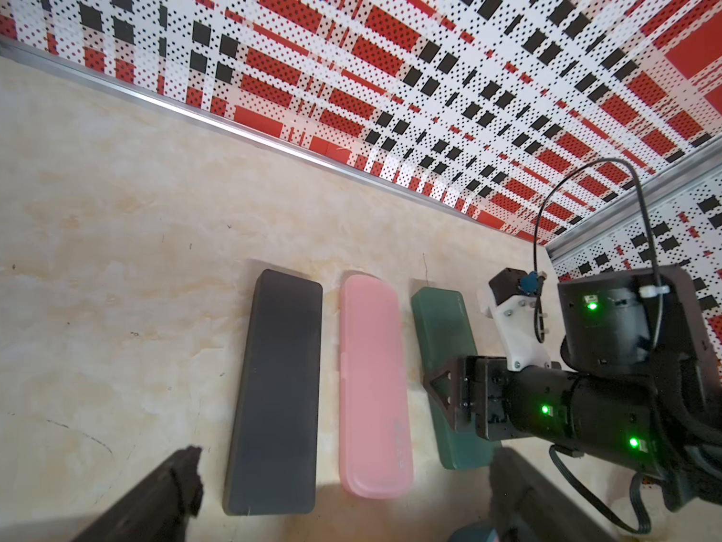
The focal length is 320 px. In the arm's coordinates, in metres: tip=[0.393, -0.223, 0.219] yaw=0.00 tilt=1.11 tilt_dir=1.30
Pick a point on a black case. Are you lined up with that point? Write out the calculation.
Black case: at (275, 428)
Where the gripper would land if lowered straight down: (219, 490)
Gap right in the image ≈ 0.033 m
Gap up in the image ≈ 0.040 m
Image right, in the arm's axes = (cos(yaw), sin(yaw)) = (cos(0.00), sin(0.00)) = (1.000, 0.000)
Image up, in the arm's axes = (-sin(yaw), cos(yaw)) = (0.000, 1.000)
Move = gap right × image right + gap up × image up = 0.033 × (1.000, 0.000) + 0.040 × (0.000, 1.000) = (0.033, 0.040) m
New position = tip + move = (0.393, -0.223) + (0.033, 0.040) = (0.426, -0.183) m
Distance to move = √(0.033² + 0.040²) = 0.052 m
Lined up (within 0.02 m)? 0.052 ≥ 0.02, so no
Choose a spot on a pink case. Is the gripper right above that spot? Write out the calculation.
Pink case: at (377, 458)
Where the gripper would land if lowered straight down: (219, 490)
Gap right in the image ≈ 0.137 m
Gap up in the image ≈ 0.025 m
Image right, in the arm's axes = (cos(yaw), sin(yaw)) = (cos(0.00), sin(0.00)) = (1.000, 0.000)
Image up, in the arm's axes = (-sin(yaw), cos(yaw)) = (0.000, 1.000)
Move = gap right × image right + gap up × image up = 0.137 × (1.000, 0.000) + 0.025 × (0.000, 1.000) = (0.137, 0.025) m
New position = tip + move = (0.393, -0.223) + (0.137, 0.025) = (0.530, -0.198) m
Distance to move = √(0.137² + 0.025²) = 0.139 m
Lined up (within 0.02 m)? 0.139 ≥ 0.02, so no
